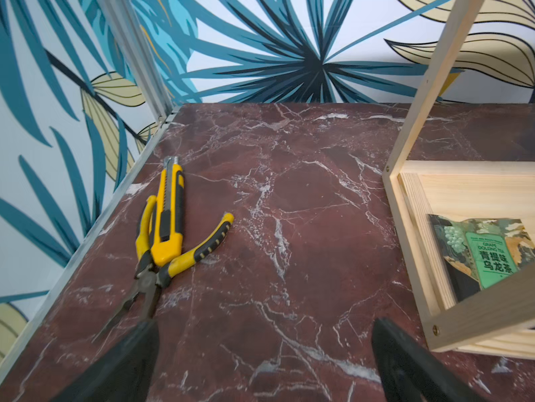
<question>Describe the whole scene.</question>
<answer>A dark red marble-patterned surface with white veins holds a yellow and black utility knife and a pair of pliers on the left. On the right is a light wooden frame or box with a dark packet with a green label inside it. Behind is a wall with a blue, black and cream leaf pattern.</answer>
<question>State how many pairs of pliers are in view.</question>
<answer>There is one pair of pliers.</answer>
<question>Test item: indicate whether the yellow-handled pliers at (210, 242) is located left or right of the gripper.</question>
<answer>The yellow-handled pliers at (210, 242)? left.</answer>
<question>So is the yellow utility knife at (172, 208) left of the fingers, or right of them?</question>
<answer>Left, no doubt.</answer>
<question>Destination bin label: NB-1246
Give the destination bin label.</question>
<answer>NB-1246</answer>
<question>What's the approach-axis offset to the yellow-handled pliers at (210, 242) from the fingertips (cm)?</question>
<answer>Something like 13 cm.</answer>
